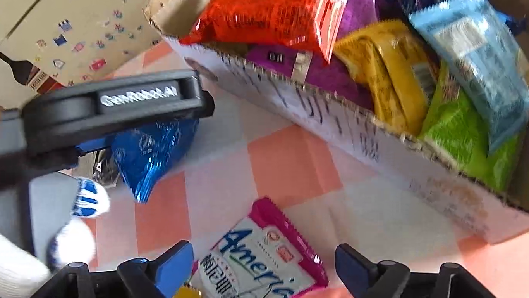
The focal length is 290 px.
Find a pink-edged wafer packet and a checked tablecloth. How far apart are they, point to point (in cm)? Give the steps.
Pink-edged wafer packet: pixel (257, 264), depth ≈ 15.6 cm
Checked tablecloth: pixel (311, 163), depth ≈ 18.7 cm
Offset across the image ≈ 6.8 cm
Depth offset = 18.7 − 15.6 = 3.1 cm
Total distance = √(offset across the image² + depth offset²) = √(6.8² + 3.1²) = 7.5 cm
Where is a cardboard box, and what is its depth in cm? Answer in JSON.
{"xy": [466, 194], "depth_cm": 10.3}
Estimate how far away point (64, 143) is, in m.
0.09
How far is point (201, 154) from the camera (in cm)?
22.1
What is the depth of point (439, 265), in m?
0.14
